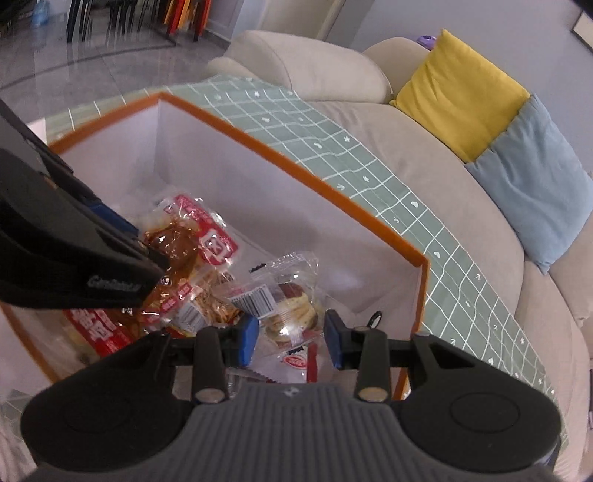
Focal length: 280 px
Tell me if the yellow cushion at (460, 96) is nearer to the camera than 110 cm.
yes

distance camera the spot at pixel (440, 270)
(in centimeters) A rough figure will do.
roughly 41 cm

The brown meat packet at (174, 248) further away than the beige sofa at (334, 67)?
no

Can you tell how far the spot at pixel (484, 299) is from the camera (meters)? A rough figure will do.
roughly 0.42 m

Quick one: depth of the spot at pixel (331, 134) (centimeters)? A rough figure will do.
roughly 52 cm

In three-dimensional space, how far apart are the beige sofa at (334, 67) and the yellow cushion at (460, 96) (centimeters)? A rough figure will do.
roughly 44 cm

